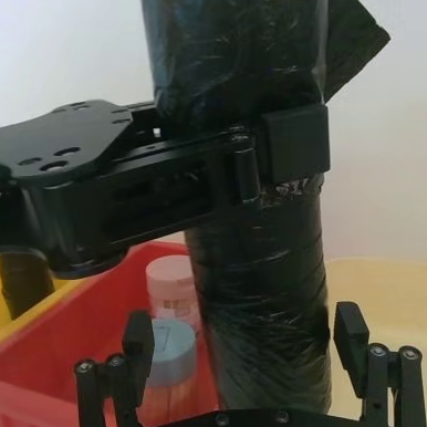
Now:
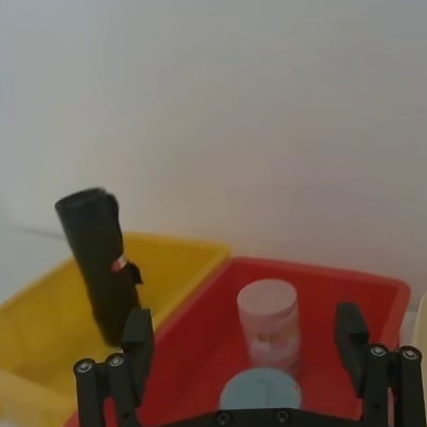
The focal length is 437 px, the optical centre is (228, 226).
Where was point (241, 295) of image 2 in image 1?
[150, 267]
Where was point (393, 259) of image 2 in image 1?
hidden
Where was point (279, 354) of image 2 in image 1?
[181, 321]
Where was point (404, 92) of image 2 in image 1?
hidden
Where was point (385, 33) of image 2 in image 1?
hidden
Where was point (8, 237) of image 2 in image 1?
out of view
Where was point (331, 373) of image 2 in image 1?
hidden
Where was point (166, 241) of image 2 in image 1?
hidden
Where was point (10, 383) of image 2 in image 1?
out of view
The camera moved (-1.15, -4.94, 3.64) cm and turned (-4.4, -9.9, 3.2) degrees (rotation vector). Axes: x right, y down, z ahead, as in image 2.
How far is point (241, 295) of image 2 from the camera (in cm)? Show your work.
Same point in image 1: (150, 267)
Lens distortion: small
Without the rotation = (150, 267) rotated by (4.4, 9.9, -3.2) degrees = (228, 235)
Shift in y = 235 - 295 = -60 px
Pixels from centre = 235 - 226 = 9 px
Depth = (focal length * move down - pixels from centre * move ahead) / shift = (437 * (-4.94) - 9 * 3.64) / (-60) = (-2158.78 - 32.76) / (-60) = -2191.54 / (-60) = 36.5 cm
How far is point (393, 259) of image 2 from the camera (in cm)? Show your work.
Same point in image 1: hidden, so can't triangulate
Depth by eye: about 43.3 cm
